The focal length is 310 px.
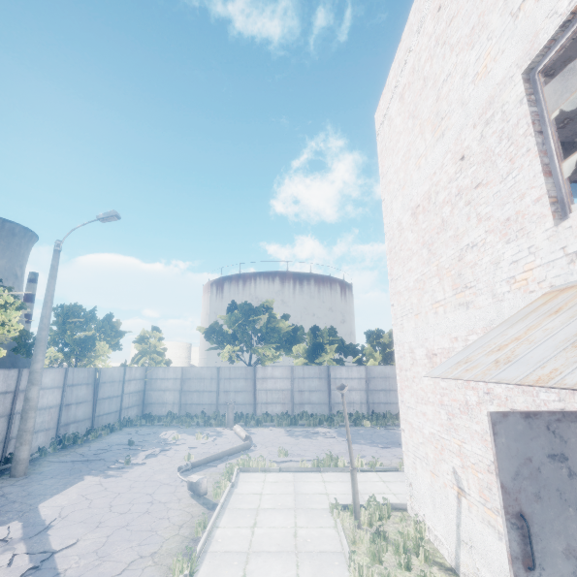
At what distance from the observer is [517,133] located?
429cm

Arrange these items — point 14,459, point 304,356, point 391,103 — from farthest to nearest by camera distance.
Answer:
point 304,356
point 14,459
point 391,103

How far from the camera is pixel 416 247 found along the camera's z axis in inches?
301

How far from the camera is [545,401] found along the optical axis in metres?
3.82

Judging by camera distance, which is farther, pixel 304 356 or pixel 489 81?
pixel 304 356

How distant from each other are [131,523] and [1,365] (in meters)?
99.2

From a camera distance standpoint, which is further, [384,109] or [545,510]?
[384,109]

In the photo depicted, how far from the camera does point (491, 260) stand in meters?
4.84

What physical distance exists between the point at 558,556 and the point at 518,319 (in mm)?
2126

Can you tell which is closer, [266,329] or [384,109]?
[384,109]

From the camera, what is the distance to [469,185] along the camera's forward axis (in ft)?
17.7

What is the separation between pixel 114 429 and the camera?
18.0m

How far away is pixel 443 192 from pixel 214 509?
31.8 feet

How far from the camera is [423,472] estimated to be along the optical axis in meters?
7.28

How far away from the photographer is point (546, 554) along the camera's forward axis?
2761mm

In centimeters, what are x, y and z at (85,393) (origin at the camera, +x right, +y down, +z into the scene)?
(-1146, 594, 1735)

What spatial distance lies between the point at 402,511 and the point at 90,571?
7282 millimetres

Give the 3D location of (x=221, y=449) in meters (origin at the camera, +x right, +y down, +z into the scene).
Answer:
(-3.13, 7.54, 14.39)

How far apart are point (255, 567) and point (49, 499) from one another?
7100 millimetres

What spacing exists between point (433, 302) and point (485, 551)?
431cm

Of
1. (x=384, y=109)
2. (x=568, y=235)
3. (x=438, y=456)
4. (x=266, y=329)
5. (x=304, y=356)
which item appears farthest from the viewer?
(x=304, y=356)

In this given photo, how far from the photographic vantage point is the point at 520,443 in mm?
2980

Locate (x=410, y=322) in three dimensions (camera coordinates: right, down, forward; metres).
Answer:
(3.14, 0.88, 8.01)
